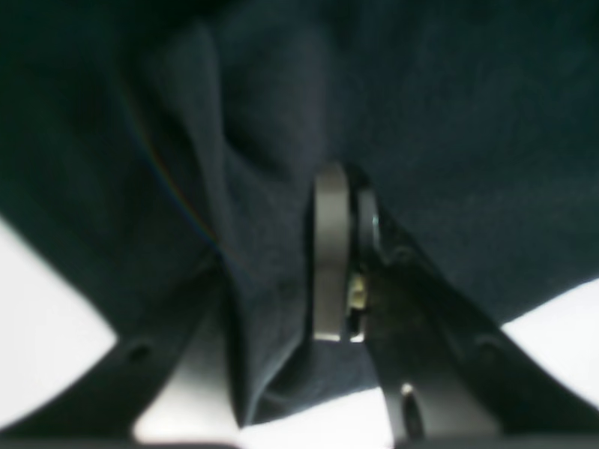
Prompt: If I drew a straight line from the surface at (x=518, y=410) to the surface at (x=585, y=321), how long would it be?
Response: That's roughly 12.8 cm.

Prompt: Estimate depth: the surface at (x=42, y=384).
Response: 16.8 cm or so.

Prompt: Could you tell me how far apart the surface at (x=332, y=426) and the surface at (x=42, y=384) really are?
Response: approx 11.7 cm

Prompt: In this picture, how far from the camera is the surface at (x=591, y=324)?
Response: 15.0 cm.

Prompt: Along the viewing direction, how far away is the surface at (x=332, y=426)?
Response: 16.7 cm or so.

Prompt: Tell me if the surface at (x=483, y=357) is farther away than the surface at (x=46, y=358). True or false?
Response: false

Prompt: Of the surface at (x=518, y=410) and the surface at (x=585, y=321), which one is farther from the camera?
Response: I think the surface at (x=585, y=321).

